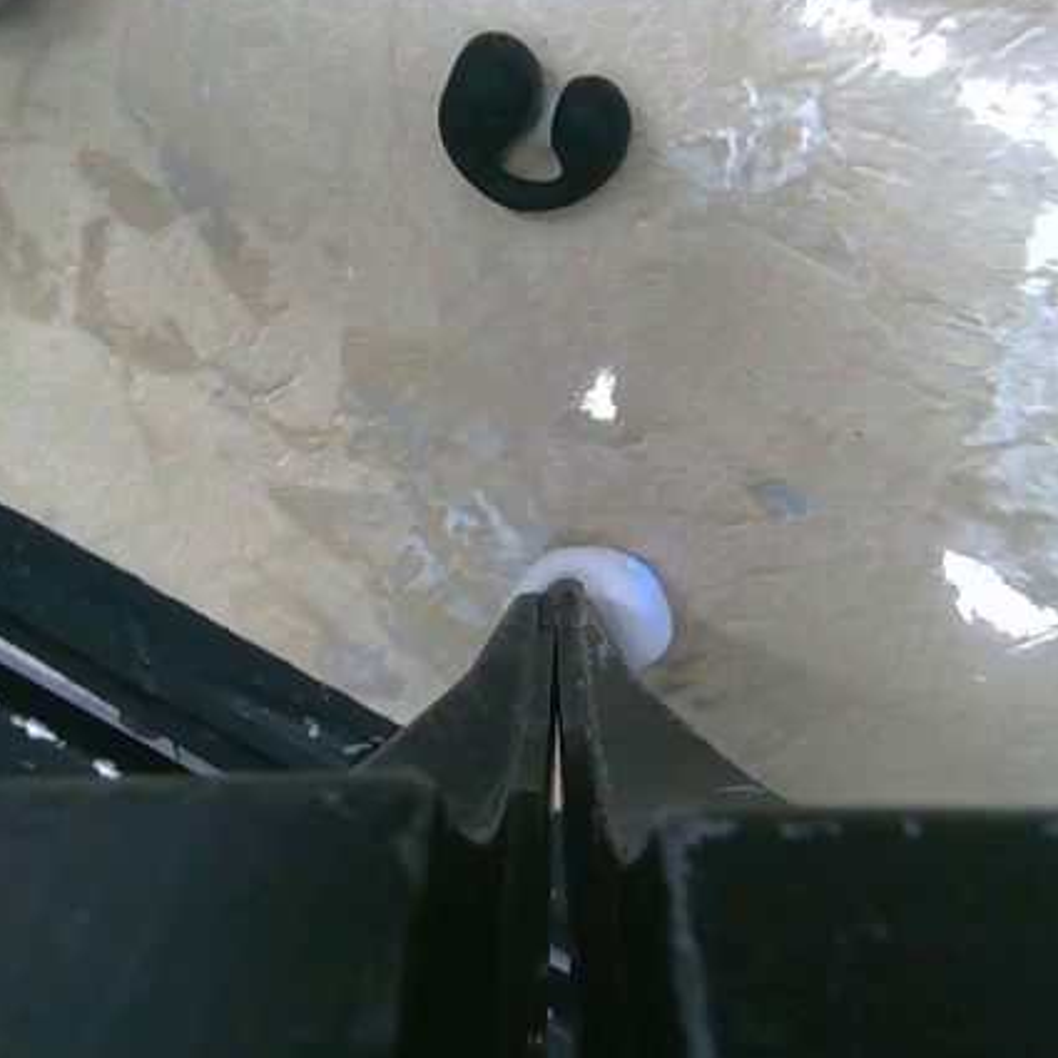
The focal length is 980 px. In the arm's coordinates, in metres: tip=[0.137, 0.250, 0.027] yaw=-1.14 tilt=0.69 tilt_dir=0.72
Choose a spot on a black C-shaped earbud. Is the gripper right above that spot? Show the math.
Black C-shaped earbud: at (489, 105)
Where the gripper would land: (583, 584)
Offset right in the picture ≈ -0.010 m
Offset up in the picture ≈ 0.074 m
Picture right, in the arm's axes = (cos(yaw), sin(yaw)) = (cos(-1.14), sin(-1.14)) = (0.418, -0.909)
Picture up, in the arm's axes = (-sin(yaw), cos(yaw)) = (0.909, 0.418)
Move = offset right × picture right + offset up × picture up = -0.010 × (0.418, -0.909) + 0.074 × (0.909, 0.418) = (0.063, 0.040) m
Target = tip + move = (0.137, 0.250) + (0.063, 0.040) = (0.200, 0.290) m
Distance to move = √(0.063² + 0.040²) = 0.075 m
Lined up (within 0.02 m)? 0.075 ≥ 0.02, so no
